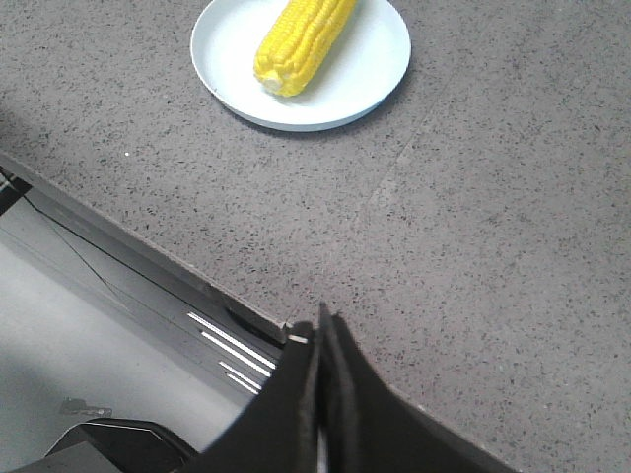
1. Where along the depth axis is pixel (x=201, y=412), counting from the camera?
1.067 meters.
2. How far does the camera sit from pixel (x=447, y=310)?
0.319 meters.
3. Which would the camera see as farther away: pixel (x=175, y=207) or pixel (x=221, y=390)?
Pixel (x=221, y=390).
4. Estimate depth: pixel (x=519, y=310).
0.320 meters.
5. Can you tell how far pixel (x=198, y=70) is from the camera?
0.393 meters.
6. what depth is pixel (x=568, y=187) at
0.368 meters.
